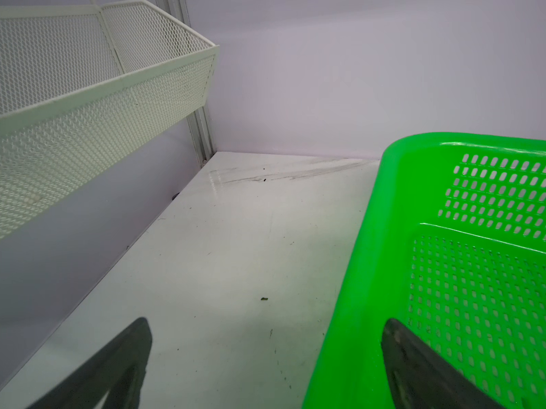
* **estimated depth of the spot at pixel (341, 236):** 27.7 centimeters.
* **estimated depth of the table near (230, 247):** 27.9 centimeters.
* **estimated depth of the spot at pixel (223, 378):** 18.0 centimeters.
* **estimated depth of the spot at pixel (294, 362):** 18.4 centimeters.
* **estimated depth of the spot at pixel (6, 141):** 9.6 centimeters.
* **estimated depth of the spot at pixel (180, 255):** 27.9 centimeters.
